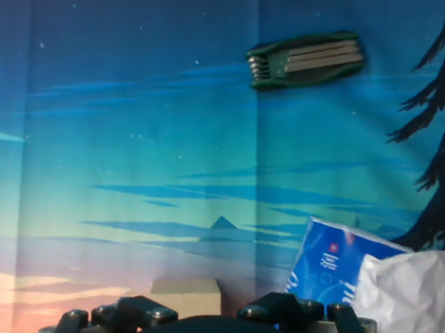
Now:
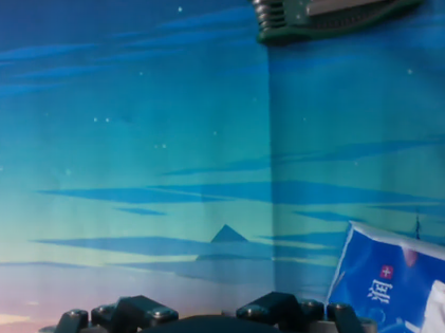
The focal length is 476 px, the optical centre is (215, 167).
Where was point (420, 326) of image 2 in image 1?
[355, 285]
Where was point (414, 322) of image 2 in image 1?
[352, 283]
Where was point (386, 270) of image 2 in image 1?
[333, 246]
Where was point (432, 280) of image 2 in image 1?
[364, 253]
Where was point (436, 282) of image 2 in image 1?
[366, 255]
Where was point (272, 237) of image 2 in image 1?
[254, 225]
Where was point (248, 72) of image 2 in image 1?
[242, 107]
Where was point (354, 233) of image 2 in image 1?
[313, 223]
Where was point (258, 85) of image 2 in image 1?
[249, 116]
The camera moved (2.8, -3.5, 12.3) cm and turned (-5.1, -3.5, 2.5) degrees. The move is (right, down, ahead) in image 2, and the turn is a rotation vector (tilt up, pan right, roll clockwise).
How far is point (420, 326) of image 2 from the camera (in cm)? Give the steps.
Same point in image 1: (355, 285)
Lens distortion: small
Without the rotation = (355, 285) rotated by (5.1, 3.5, -2.5) degrees = (389, 236)
Shift in y = 236 − 326 = -90 px
Pixels from centre = 236 − 167 = 69 px
Depth = (focal length × move down − pixels from centre × move ahead) / shift = (476 × (-3.5) − 69 × 12.3) / (-90) = (-1666 − 848.7) / (-90) = -2514.7 / (-90) = 27.9 cm
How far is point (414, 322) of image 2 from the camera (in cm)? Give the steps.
Same point in image 1: (352, 283)
Lens distortion: small
Without the rotation = (352, 283) rotated by (5.1, 3.5, -2.5) degrees = (386, 234)
Shift in y = 234 − 322 = -88 px
Pixels from centre = 234 − 167 = 67 px
Depth = (focal length × move down − pixels from centre × move ahead) / shift = (476 × (-3.5) − 67 × 12.3) / (-88) = (-1666 − 824.1) / (-88) = -2490.1 / (-88) = 28.3 cm
